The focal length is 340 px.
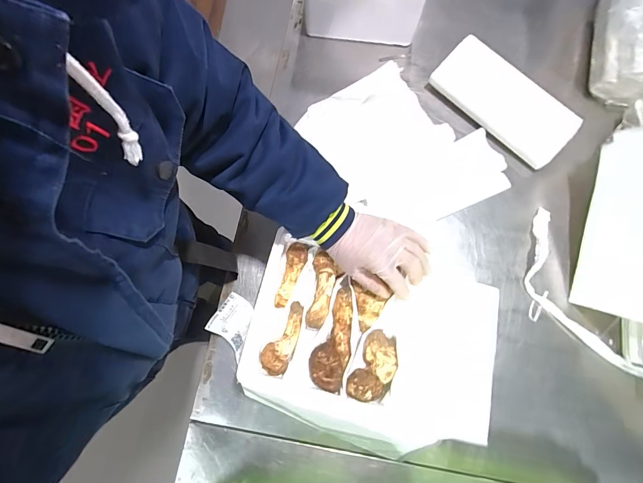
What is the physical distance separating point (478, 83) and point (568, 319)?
1.473ft

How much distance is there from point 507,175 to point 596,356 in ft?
1.112

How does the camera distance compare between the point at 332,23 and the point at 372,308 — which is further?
the point at 332,23

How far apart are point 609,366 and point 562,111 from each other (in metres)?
0.440

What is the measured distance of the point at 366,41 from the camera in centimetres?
68.6

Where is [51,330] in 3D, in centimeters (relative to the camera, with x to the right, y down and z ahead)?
(-13.9, 4.6, 17.3)

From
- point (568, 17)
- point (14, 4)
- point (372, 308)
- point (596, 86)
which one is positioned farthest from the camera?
point (568, 17)

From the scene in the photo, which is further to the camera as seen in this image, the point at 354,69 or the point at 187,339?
the point at 187,339

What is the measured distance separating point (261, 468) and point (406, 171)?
0.568 metres

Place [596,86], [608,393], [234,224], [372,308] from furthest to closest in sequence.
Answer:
[234,224] → [596,86] → [608,393] → [372,308]

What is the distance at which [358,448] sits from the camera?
21.12 inches

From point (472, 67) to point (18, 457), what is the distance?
0.774 metres

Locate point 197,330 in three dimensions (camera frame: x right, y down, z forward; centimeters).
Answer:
(-43.2, 30.9, 117.2)

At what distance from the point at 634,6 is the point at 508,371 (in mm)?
595

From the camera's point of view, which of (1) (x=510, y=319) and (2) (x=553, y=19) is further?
(2) (x=553, y=19)

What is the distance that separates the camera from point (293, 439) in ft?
1.782

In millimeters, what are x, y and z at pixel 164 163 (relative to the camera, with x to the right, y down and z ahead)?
(-110, -54, 235)

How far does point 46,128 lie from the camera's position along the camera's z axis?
0.337ft

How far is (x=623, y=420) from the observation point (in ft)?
1.751

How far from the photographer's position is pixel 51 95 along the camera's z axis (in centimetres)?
9.5

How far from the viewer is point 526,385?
55.2 cm

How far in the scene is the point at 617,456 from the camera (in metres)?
0.524

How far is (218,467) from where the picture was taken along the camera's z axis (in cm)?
53.3
